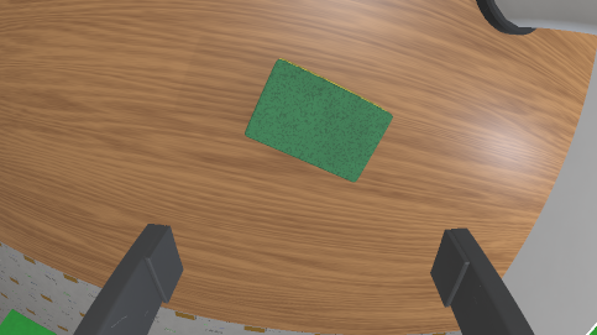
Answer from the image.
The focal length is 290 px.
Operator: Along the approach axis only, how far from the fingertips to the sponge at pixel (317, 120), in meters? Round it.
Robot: Roughly 0.14 m ahead of the tips.
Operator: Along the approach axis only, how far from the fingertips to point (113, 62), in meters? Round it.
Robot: Roughly 0.17 m ahead of the tips.
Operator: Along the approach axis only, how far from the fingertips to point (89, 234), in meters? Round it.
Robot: Roughly 0.16 m ahead of the tips.
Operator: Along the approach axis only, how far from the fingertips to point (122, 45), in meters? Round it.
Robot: Roughly 0.17 m ahead of the tips.
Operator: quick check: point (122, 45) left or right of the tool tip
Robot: Point (122, 45)? left.
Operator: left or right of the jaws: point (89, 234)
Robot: Hmm, left.
